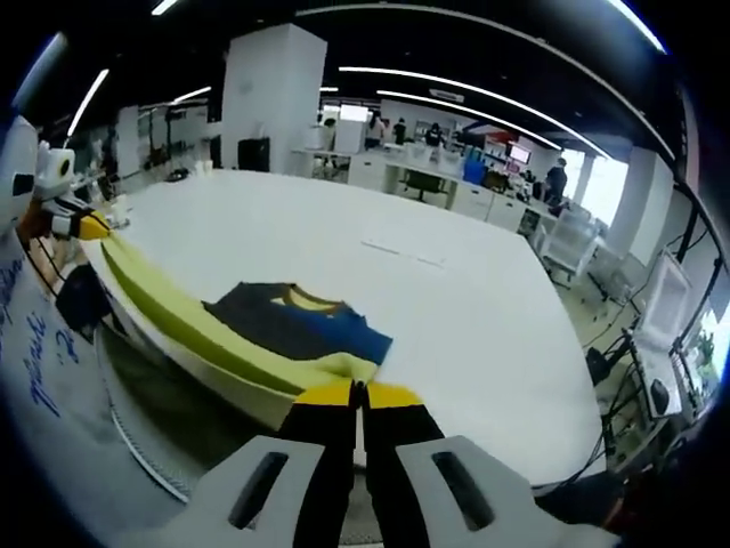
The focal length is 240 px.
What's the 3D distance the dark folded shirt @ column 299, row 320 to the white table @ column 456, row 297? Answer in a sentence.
The segment joining the dark folded shirt @ column 299, row 320 and the white table @ column 456, row 297 has a length of 38.3 cm.
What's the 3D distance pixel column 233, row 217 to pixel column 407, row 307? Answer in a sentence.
The segment joining pixel column 233, row 217 and pixel column 407, row 307 has a length of 69.3 cm.
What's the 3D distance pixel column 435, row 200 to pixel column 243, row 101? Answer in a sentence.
The segment joining pixel column 435, row 200 and pixel column 243, row 101 has a length of 307.9 cm.
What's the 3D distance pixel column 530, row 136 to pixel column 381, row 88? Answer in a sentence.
The segment joining pixel column 530, row 136 and pixel column 381, row 88 has a length of 404.4 cm.
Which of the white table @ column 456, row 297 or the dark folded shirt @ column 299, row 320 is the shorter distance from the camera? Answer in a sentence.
Weighing the white table @ column 456, row 297 against the dark folded shirt @ column 299, row 320 for camera distance, the nearer is the dark folded shirt.
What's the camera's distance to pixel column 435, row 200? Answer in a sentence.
The z-distance from the camera to pixel column 435, row 200 is 337.6 cm.
